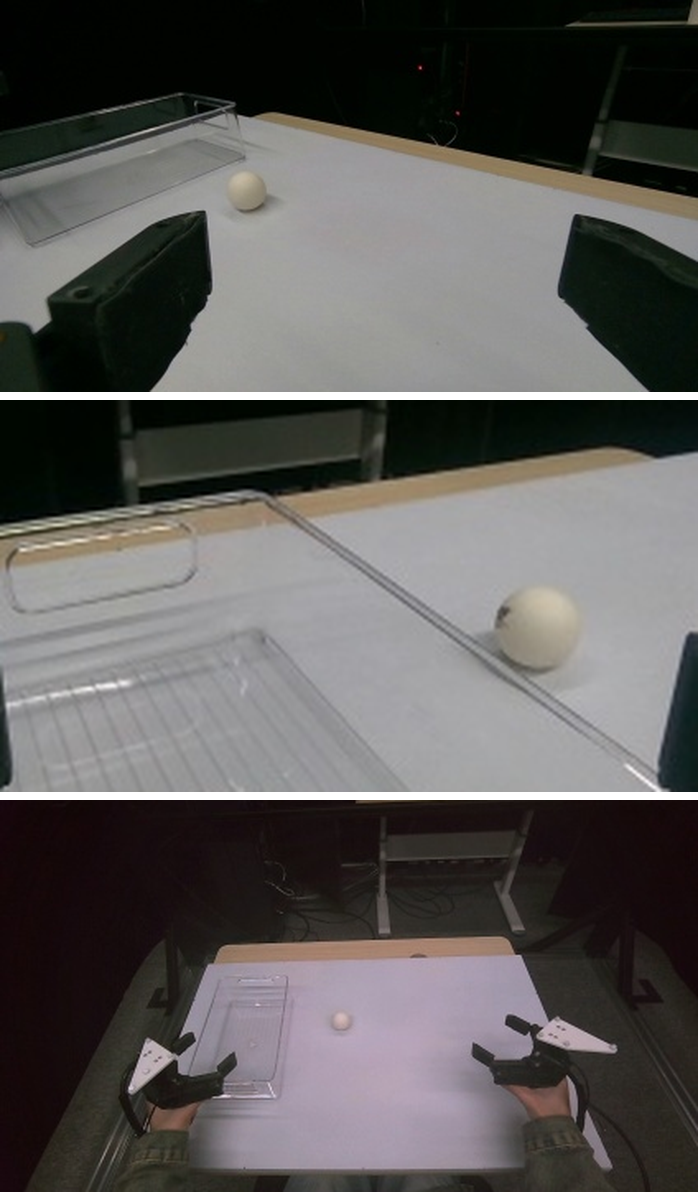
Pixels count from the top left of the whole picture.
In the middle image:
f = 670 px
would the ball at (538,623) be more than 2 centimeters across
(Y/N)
Y.
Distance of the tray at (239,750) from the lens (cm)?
28.7
